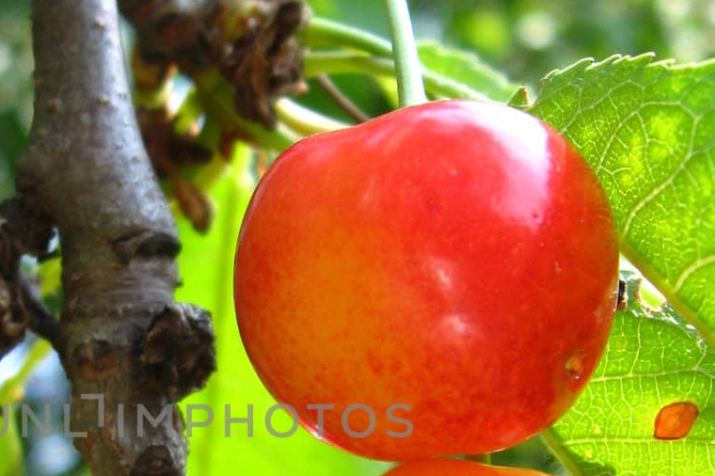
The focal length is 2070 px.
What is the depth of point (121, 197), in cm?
11.6
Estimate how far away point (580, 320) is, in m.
0.110
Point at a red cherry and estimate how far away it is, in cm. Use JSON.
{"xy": [428, 280], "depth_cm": 10.8}
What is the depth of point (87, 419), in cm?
10.9
